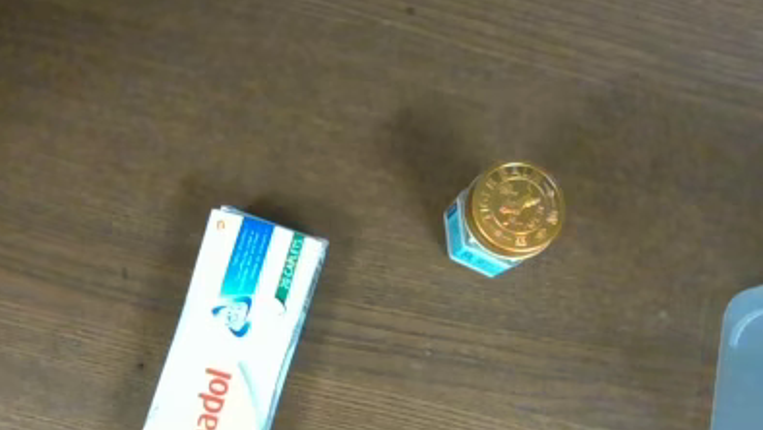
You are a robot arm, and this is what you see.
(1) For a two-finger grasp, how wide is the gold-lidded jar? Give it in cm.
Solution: 3.9 cm.
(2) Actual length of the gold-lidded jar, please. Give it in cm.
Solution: 5.6 cm.
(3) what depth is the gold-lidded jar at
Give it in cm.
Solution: 25.5 cm.
